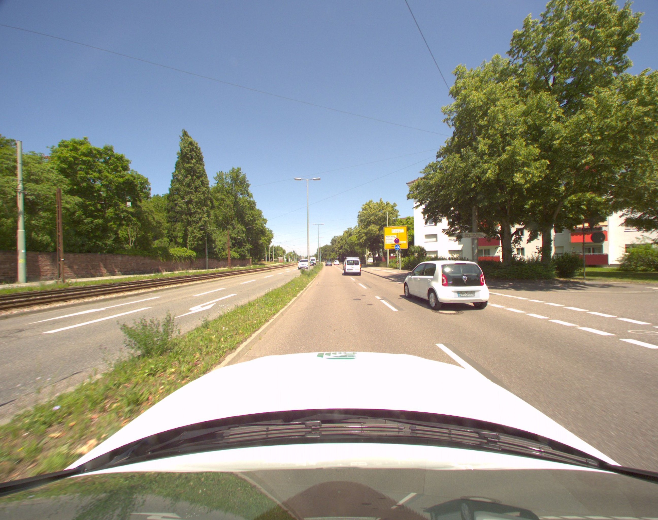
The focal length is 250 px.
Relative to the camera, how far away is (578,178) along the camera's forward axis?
34.9 feet

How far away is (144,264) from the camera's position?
30612 millimetres

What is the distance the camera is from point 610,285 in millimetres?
12215

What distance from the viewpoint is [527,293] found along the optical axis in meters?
10.6

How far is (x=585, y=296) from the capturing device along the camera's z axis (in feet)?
31.2

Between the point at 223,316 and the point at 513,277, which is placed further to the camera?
the point at 513,277

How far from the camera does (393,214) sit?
5191 cm

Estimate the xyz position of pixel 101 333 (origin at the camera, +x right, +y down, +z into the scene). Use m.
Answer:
(-4.91, 1.57, 5.22)

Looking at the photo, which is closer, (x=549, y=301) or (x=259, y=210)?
(x=549, y=301)

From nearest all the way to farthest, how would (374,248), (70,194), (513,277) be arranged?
(513,277), (70,194), (374,248)

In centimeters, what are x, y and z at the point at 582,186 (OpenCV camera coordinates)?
(1154, -329, 1141)

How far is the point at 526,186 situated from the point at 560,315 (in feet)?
23.7

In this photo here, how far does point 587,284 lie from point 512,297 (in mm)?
6929

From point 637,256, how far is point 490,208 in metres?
21.0

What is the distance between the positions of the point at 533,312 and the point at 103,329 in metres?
10.9

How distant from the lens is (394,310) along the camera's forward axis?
7112mm

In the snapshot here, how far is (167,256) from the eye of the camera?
34430mm

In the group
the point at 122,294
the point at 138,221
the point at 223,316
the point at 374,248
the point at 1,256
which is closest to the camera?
the point at 223,316

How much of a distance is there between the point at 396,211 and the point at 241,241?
38.9m

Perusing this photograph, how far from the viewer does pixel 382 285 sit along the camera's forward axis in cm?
1428

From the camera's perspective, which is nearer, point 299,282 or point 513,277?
point 299,282

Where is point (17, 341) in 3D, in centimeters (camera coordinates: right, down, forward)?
(-628, 163, 489)

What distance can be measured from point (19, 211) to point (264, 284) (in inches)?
772
